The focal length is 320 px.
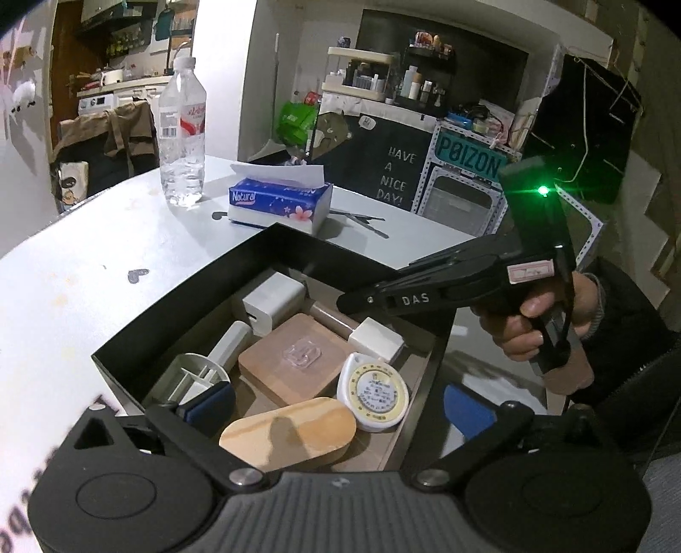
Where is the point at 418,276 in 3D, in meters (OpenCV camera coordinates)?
(0.054, -0.023, 0.217)

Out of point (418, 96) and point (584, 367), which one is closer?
point (584, 367)

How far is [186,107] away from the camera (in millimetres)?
314

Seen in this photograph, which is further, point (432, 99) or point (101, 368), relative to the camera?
point (432, 99)

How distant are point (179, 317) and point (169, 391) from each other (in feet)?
0.167

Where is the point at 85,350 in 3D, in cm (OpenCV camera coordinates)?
(-21.8, 3.4, 20.6)

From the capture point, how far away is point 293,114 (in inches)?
63.60

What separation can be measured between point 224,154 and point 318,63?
0.811m

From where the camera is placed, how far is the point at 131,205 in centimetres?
38.9

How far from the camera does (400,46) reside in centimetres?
121.7

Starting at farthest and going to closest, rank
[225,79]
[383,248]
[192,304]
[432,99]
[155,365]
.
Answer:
[225,79]
[432,99]
[383,248]
[192,304]
[155,365]

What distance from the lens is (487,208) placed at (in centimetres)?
127.2

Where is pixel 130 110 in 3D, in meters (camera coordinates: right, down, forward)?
(-0.729, -0.696, 0.760)

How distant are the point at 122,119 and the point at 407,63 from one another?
1.236m

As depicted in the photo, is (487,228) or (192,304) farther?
(487,228)

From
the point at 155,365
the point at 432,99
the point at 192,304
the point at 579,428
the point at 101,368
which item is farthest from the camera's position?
the point at 432,99

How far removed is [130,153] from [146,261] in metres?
0.911

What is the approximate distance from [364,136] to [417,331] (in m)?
1.389

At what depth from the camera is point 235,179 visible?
494 millimetres

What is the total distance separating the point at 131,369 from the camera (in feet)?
0.547

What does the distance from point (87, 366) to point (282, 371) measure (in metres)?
0.167

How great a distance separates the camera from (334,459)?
0.183 meters

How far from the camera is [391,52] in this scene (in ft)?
4.111
